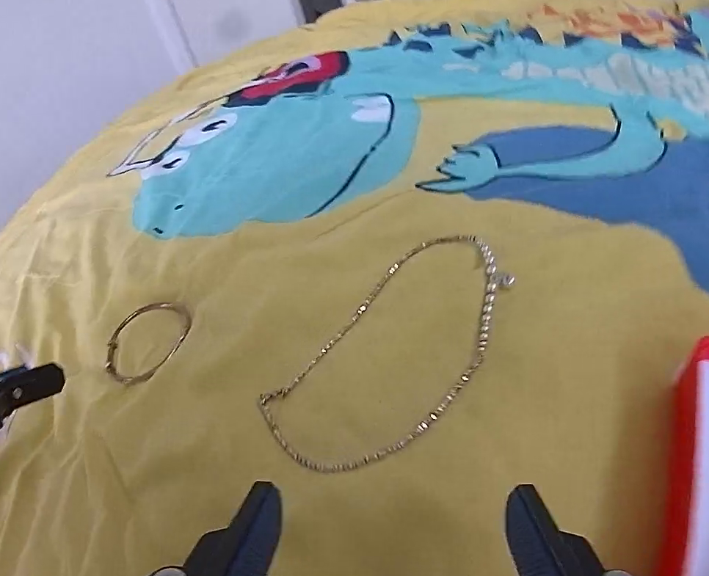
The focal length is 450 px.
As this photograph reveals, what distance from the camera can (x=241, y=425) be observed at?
215 mm

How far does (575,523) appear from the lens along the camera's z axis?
13.8 centimetres

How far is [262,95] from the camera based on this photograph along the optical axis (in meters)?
0.590

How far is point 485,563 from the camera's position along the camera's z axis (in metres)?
0.138

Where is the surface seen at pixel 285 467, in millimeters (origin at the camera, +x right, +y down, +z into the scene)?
(-32, 80, 192)

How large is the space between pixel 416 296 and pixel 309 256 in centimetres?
8.3

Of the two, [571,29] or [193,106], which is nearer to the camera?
[571,29]

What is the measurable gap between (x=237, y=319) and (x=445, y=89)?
331 millimetres

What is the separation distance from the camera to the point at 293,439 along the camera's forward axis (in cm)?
20.3

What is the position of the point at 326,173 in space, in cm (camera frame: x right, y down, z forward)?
(-2.3, -9.5, 36.6)

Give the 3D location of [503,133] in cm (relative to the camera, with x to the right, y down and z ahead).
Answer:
(11.8, -13.2, 34.4)

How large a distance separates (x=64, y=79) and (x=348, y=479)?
2053 millimetres

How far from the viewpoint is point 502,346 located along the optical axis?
204 millimetres

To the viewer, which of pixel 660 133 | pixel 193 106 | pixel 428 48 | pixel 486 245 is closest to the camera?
pixel 486 245

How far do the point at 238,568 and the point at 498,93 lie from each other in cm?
44.7

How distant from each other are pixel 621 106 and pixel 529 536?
0.402m

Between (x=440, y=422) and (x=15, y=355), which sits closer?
(x=440, y=422)

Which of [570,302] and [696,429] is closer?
[696,429]

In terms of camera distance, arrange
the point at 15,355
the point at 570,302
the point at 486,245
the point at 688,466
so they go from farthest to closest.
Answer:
the point at 15,355, the point at 486,245, the point at 570,302, the point at 688,466

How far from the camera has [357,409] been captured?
0.205 metres

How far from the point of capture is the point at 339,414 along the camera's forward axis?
0.205m

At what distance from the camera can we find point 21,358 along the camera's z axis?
0.327m

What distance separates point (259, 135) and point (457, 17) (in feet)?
1.543
